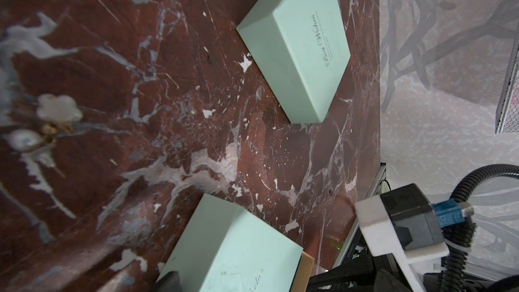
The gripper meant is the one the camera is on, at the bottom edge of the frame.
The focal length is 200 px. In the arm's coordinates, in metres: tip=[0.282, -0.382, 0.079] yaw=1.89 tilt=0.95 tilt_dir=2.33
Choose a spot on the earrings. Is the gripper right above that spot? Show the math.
Earrings: pixel (57, 110)
Where the gripper would land: (242, 262)
Offset right in the image ≈ -0.061 m
Offset up in the image ≈ 0.075 m
Image right, in the arm's axes = (cos(yaw), sin(yaw)) = (cos(1.89), sin(1.89)) = (-0.314, 0.949)
Image up, in the arm's axes = (-sin(yaw), cos(yaw)) = (-0.949, -0.314)
Move = offset right · image right + offset up · image up = -0.061 · (-0.314, 0.949) + 0.075 · (-0.949, -0.314) = (-0.052, -0.081) m
Goal = tip + move = (0.282, -0.382) + (-0.052, -0.081) = (0.230, -0.463) m
Distance to move = √((-0.052)² + (-0.081)²) = 0.096 m
Lined up (within 0.02 m)? 0.096 ≥ 0.02, so no
